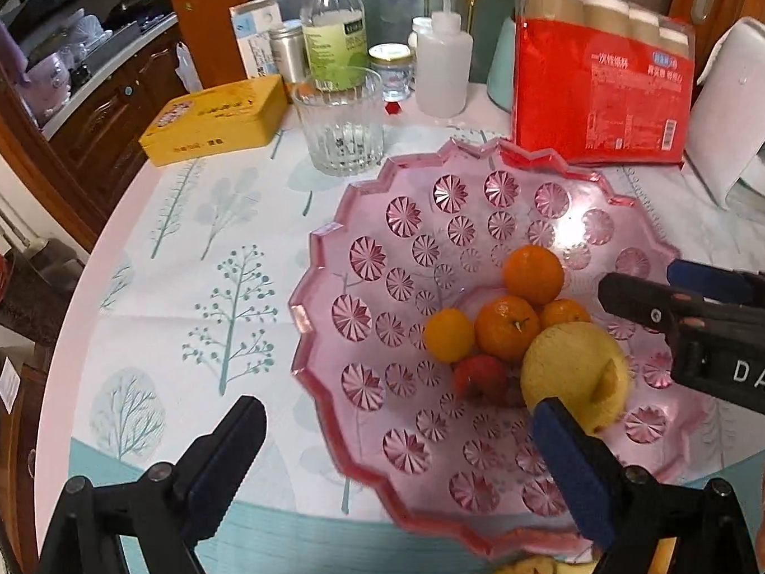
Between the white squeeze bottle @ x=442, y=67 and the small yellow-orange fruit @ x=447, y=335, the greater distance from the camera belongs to the white squeeze bottle.
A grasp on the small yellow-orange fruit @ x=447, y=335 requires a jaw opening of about 3 cm.
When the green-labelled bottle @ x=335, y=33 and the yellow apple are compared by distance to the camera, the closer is the yellow apple.
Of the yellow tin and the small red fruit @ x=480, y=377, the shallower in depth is the small red fruit.
